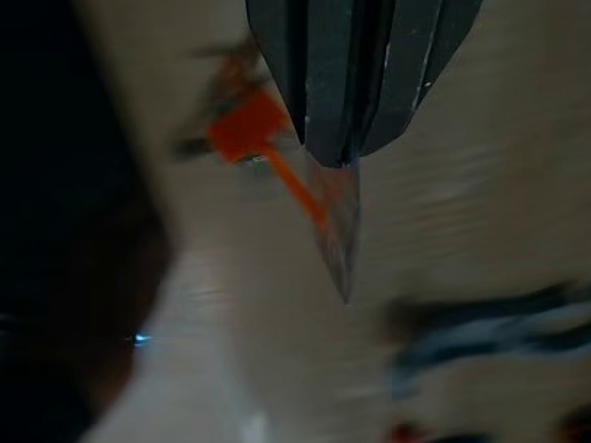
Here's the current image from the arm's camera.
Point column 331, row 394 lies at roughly 403 millimetres from the camera.
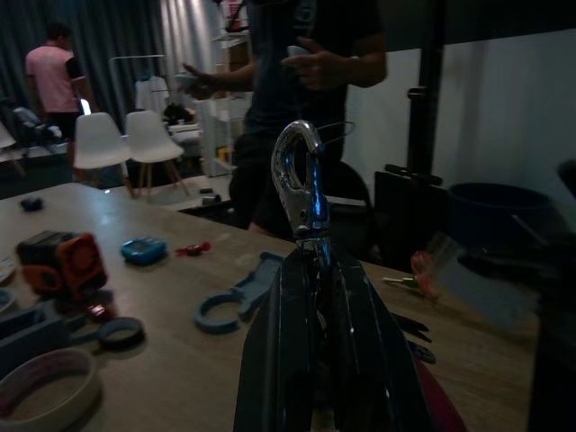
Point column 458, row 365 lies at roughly 318 millimetres from the camera.
